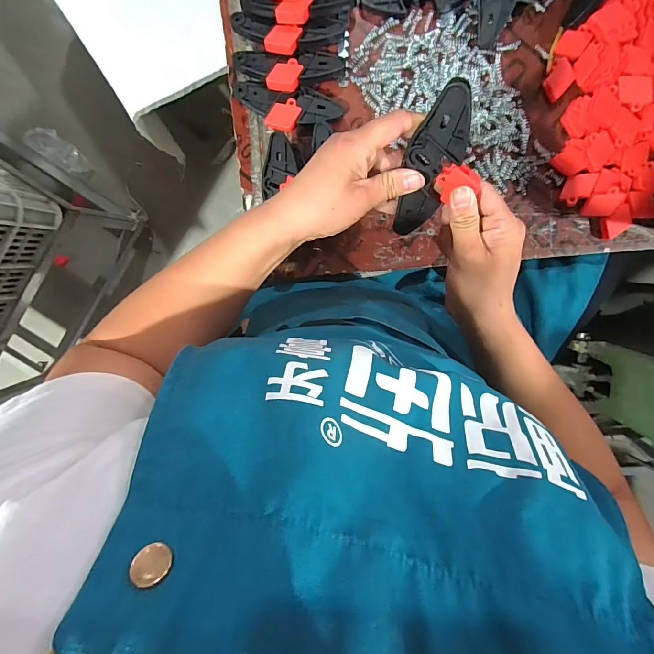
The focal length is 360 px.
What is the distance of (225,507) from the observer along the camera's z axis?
0.446 feet

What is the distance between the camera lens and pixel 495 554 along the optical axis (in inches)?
6.46

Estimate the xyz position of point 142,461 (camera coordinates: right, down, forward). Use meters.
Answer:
(-0.070, 0.051, 0.144)

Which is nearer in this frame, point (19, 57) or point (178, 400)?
point (178, 400)

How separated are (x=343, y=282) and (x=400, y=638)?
389 millimetres

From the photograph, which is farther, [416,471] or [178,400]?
[416,471]

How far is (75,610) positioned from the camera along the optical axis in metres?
0.11

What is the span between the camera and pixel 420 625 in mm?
140

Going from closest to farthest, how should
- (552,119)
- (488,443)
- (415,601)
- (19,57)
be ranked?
(415,601) < (488,443) < (552,119) < (19,57)

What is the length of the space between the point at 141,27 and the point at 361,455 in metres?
0.90

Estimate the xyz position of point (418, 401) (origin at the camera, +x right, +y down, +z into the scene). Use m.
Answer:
(0.053, 0.042, 0.209)

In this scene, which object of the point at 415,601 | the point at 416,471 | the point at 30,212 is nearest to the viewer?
the point at 415,601

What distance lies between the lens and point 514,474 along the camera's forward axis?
194 mm

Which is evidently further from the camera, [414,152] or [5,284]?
[5,284]

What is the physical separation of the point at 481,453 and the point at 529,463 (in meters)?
0.03

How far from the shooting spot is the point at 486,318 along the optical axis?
0.948 ft

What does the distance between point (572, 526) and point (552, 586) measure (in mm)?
34

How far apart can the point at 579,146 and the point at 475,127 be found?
121 millimetres

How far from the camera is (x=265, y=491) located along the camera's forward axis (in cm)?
14.3

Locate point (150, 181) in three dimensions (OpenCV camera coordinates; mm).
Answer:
(-562, -469, 1160)

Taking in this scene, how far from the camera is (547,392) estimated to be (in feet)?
1.02

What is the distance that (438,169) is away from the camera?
275mm

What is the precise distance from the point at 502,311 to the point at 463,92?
161 mm
